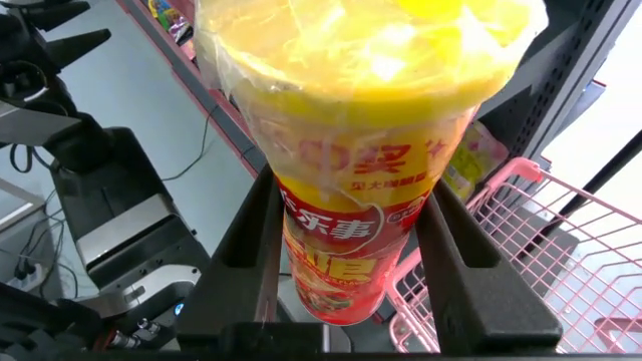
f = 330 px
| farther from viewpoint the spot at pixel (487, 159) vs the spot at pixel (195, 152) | The spot at pixel (195, 152) |
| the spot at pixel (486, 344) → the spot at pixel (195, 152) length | 166.6 cm |
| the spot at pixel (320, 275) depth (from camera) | 12.4 cm |
